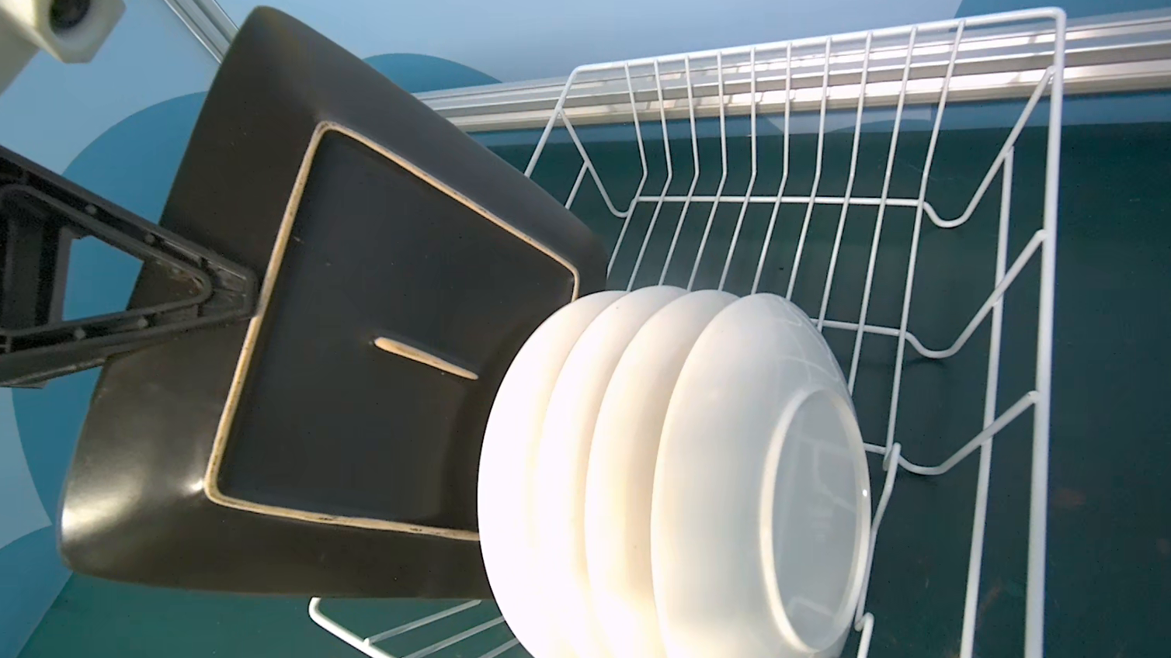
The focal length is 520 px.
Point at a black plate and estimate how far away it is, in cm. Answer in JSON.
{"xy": [367, 387], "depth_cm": 20.7}
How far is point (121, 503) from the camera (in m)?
0.17
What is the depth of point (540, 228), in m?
0.26
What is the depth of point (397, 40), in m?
0.59
